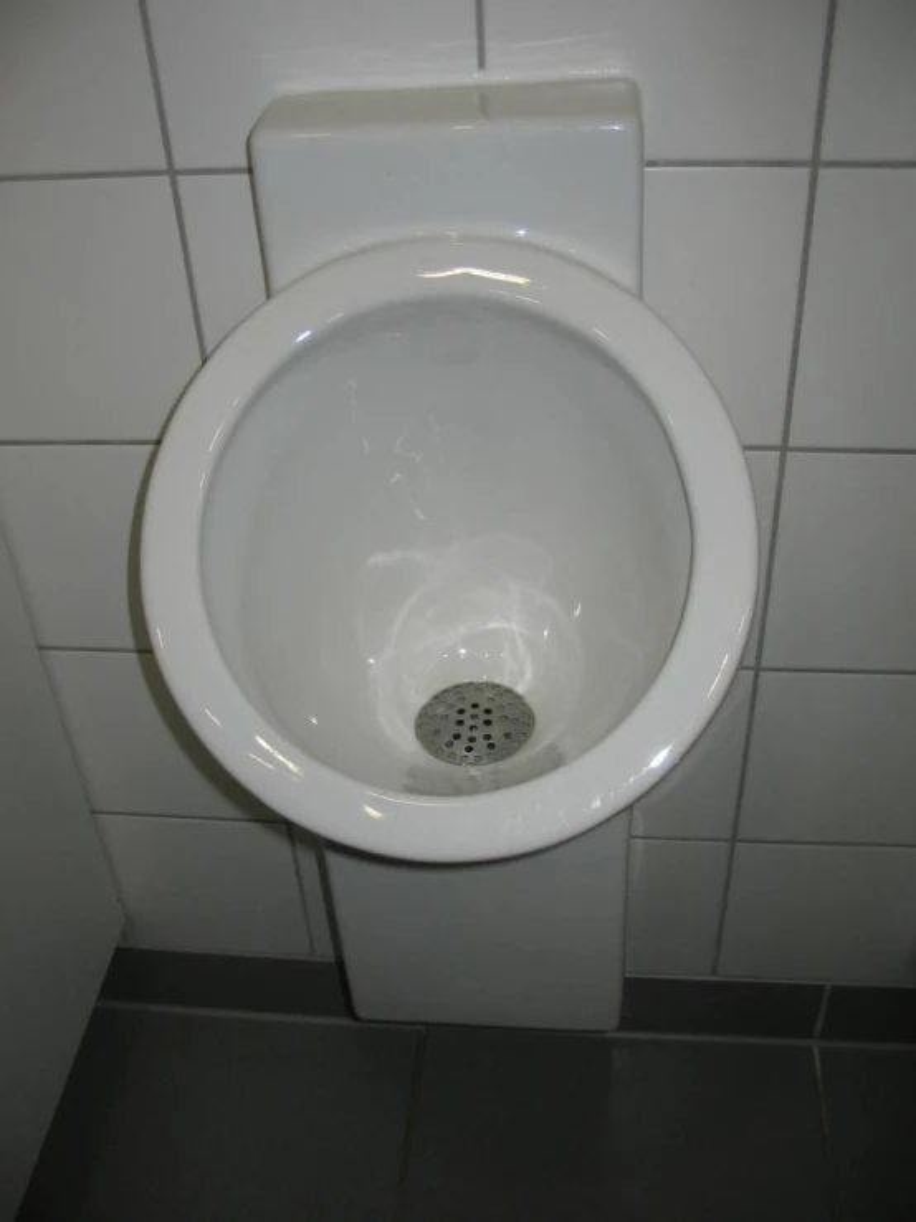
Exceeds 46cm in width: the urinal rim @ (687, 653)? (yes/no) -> No
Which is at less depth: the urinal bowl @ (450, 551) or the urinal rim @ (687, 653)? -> The urinal rim
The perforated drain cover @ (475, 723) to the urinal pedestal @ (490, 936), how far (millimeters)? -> 192mm
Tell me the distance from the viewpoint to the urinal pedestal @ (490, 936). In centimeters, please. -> 134.9cm
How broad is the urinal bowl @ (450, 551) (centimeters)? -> 38.3cm
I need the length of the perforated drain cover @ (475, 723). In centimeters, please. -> 8.1cm
